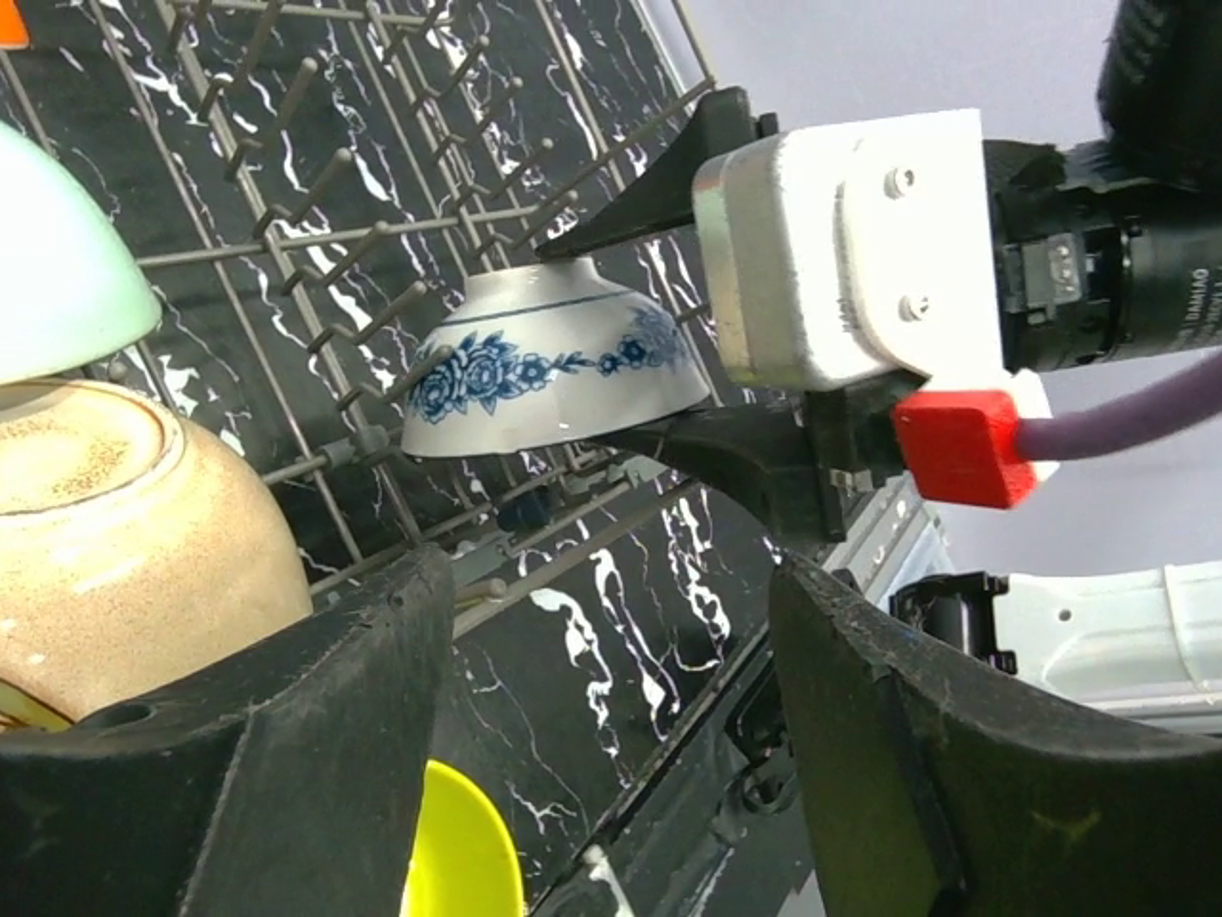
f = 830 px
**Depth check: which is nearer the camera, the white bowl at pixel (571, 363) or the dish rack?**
white bowl

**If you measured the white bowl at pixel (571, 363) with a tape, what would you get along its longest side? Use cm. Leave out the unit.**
8.8

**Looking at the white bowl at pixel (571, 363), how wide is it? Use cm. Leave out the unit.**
6.1

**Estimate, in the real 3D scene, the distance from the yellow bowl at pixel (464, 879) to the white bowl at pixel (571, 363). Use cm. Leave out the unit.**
20.8

